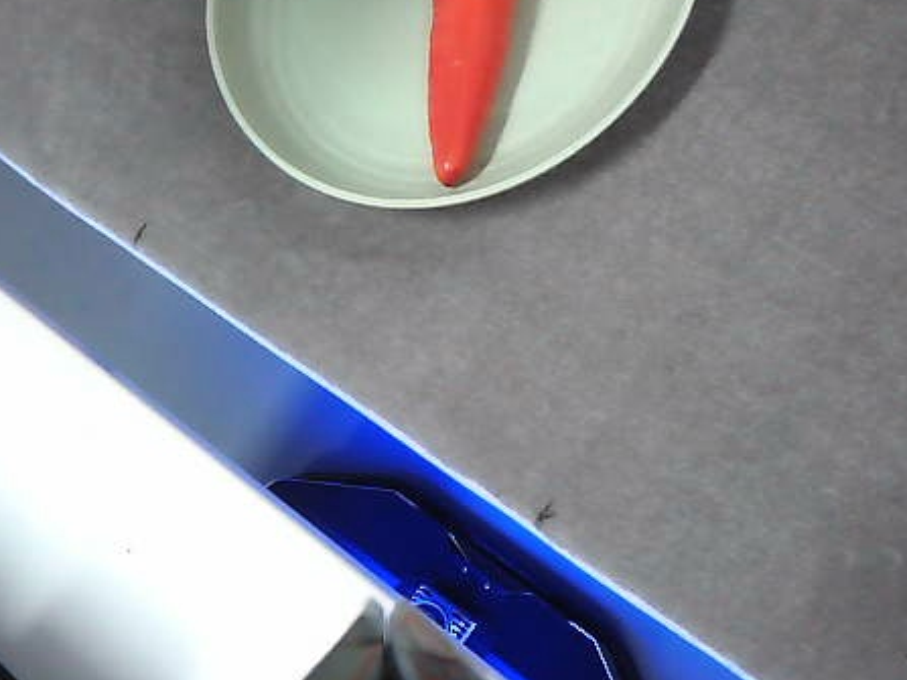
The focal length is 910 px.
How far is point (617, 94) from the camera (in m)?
0.335
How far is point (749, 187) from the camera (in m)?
0.335
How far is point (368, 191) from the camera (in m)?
0.359
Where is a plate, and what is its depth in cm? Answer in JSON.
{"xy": [317, 49], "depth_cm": 39.3}
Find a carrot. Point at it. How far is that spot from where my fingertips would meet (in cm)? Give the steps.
Where the fingertips would meet: pixel (388, 630), depth ≈ 13.4 cm
Carrot: pixel (475, 1), depth ≈ 34.1 cm
Forward = object depth − fingertip depth = 34.1 − 13.4 = 20.7 cm
Right of the fingertips ≈ 3.2 cm
Down from the fingertips ≈ -19.4 cm
Total distance = √(forward² + right² + down²) = √(20.7² + 3.2² + (-19.4)²) = 28.5 cm
